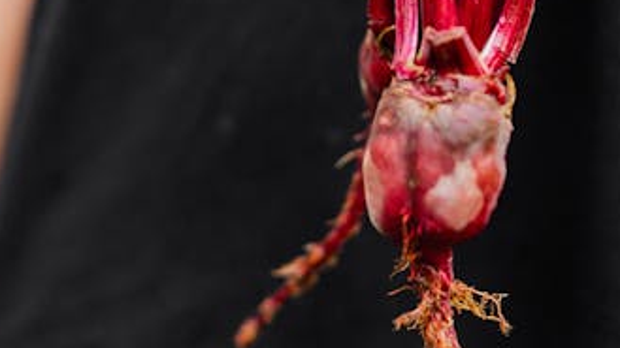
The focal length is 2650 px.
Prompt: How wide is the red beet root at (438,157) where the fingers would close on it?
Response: 4 cm

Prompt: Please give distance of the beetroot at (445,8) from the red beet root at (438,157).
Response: 4 cm

